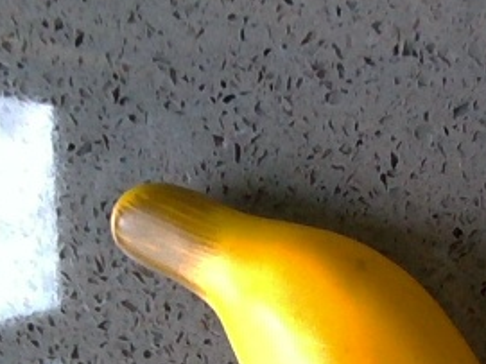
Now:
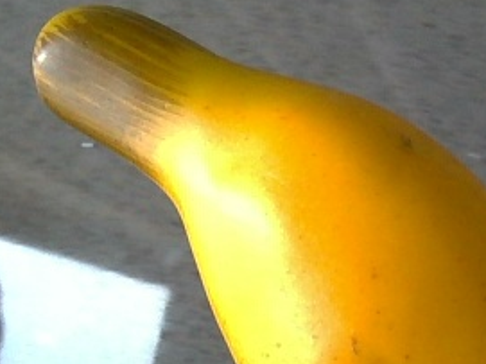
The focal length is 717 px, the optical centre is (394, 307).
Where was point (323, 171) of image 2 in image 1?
moved
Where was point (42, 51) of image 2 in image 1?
moved
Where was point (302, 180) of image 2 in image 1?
moved
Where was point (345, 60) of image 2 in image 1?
out of view
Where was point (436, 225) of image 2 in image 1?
moved
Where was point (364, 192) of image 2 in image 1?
moved
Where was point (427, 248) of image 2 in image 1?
moved
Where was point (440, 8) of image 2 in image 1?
out of view
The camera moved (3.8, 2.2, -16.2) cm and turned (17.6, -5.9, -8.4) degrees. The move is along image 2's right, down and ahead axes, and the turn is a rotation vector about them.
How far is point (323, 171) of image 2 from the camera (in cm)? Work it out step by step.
Same point in image 1: it moved, so can't triangulate
Depth by eye ≈ 8.0 cm
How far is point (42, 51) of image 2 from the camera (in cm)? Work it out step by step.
Same point in image 1: it moved, so can't triangulate
Depth by eye ≈ 9.4 cm
